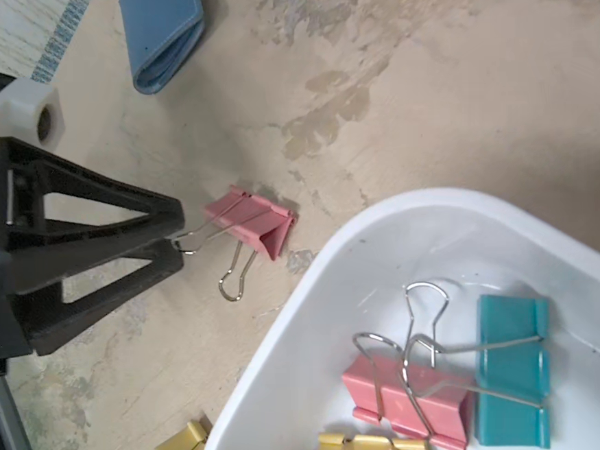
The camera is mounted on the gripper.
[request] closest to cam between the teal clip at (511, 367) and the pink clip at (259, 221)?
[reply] teal clip
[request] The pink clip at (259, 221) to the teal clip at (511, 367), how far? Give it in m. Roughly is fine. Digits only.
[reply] 0.15
